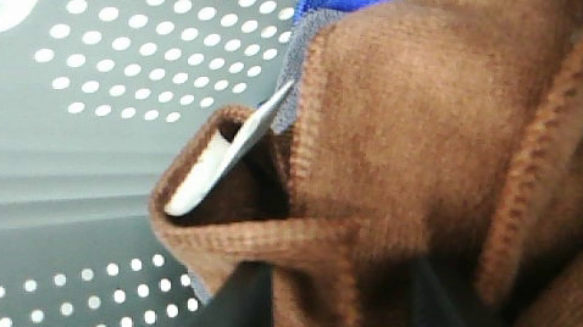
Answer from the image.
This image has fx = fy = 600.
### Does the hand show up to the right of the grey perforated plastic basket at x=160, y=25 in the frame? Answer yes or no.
Yes.

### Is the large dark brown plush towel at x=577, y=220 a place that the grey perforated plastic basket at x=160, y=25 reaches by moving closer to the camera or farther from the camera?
closer

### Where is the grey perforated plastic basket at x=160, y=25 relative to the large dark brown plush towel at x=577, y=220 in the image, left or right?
left

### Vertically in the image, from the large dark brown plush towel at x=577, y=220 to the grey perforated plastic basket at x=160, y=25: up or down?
up

